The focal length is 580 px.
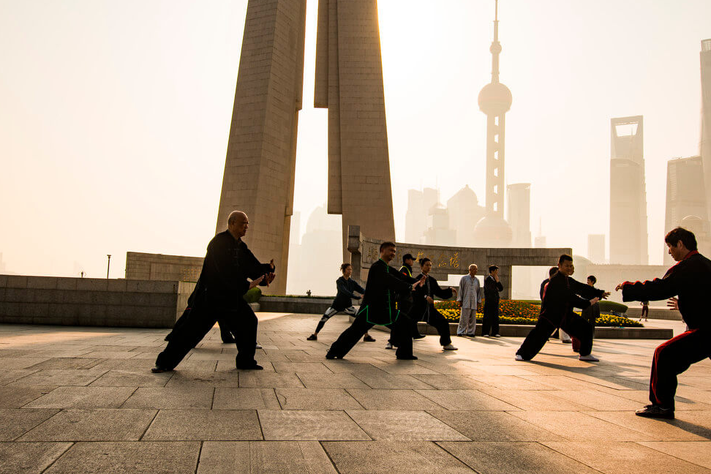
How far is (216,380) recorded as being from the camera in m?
5.90

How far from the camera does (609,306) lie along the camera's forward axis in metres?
27.1

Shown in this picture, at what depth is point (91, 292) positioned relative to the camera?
12692 millimetres

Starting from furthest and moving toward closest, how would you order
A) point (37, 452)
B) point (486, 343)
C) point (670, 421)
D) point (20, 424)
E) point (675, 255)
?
point (486, 343), point (675, 255), point (670, 421), point (20, 424), point (37, 452)

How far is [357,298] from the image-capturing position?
11.3 m

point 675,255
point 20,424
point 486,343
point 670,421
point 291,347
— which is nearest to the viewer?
point 20,424

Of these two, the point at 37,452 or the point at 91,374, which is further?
the point at 91,374

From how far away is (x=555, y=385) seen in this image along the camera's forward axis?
6297 mm

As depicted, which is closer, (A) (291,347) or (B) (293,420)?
(B) (293,420)

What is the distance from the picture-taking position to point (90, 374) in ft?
19.2

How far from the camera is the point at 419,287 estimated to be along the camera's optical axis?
369 inches

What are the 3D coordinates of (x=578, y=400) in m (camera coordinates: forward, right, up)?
(5.39, 2.09, -1.53)

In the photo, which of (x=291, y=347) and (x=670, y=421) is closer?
(x=670, y=421)

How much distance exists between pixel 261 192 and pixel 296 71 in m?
8.05

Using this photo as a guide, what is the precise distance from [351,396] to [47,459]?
2668 millimetres

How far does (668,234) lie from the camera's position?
5424 mm

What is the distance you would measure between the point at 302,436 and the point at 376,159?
89.2 feet

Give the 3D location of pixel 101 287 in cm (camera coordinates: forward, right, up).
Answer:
(1273, -554, -109)

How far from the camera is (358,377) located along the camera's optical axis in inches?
255

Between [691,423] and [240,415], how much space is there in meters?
3.54

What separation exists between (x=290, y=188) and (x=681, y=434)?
2997 centimetres

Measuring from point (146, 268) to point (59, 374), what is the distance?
24494 millimetres

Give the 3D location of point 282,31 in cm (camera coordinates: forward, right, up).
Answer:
(3100, -388, 1097)
